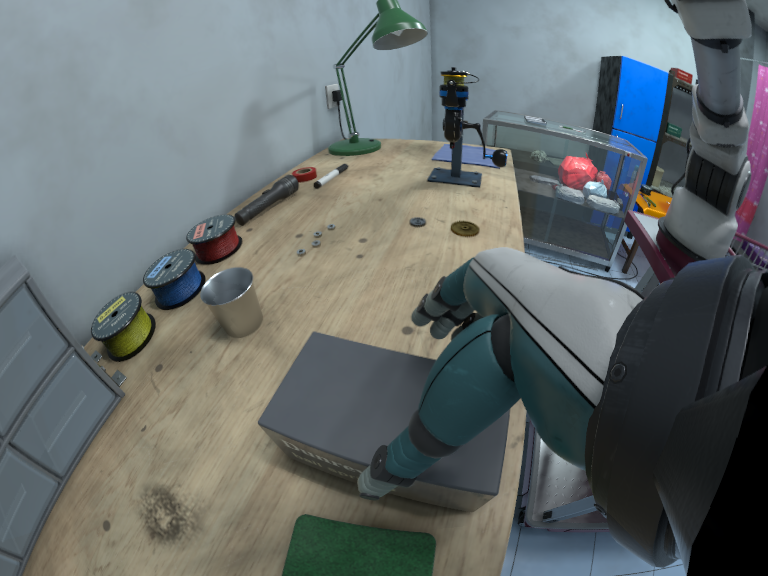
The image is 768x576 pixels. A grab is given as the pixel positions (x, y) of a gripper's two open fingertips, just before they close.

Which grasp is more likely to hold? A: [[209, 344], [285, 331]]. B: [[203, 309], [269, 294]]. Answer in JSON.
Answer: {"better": "B", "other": "misses"}

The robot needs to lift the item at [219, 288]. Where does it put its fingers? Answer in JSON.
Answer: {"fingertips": [[203, 321], [267, 288]]}

